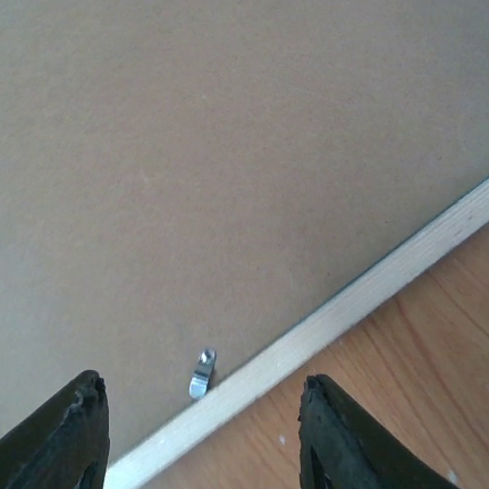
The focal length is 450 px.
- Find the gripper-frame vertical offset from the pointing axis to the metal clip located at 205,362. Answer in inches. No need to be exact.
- You'd move 3 inches down.
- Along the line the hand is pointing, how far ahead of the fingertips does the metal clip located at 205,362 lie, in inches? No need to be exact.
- It's 4 inches.
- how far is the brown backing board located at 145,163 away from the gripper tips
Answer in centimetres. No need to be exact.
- Close to 17 centimetres.
